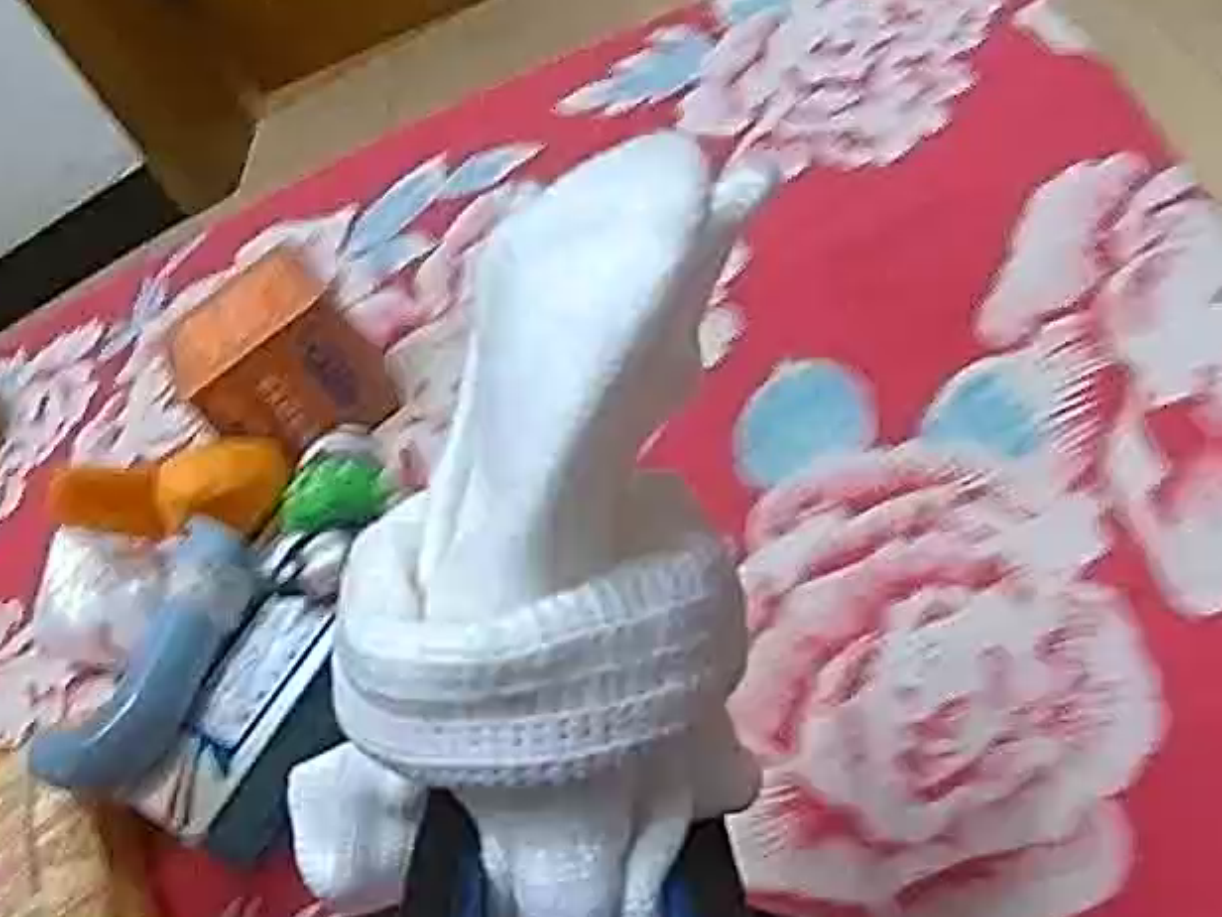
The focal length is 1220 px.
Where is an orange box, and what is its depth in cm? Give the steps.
Position in the image: (264, 358)
Edges: (209, 424), (346, 318)
Span in the image = √((346 − 209)² + (424 − 318)²) = 173 px
Actual span ≈ 4.7 cm
Distance from the camera = focal length × actual span / span in the image = 1220 × 4.7 / 173 = 33.1 cm
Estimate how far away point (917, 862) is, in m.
0.19
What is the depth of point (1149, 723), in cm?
18.6
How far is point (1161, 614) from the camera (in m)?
0.20
